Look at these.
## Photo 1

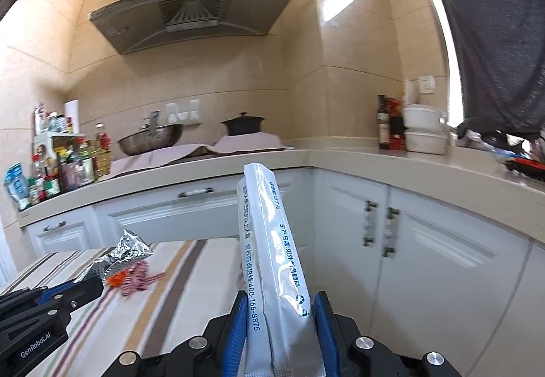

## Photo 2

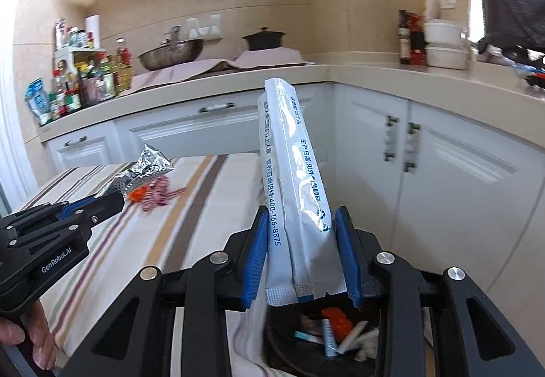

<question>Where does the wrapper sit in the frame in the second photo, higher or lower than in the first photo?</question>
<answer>higher</answer>
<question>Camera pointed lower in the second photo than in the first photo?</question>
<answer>yes</answer>
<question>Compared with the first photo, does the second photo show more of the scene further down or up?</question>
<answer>down</answer>
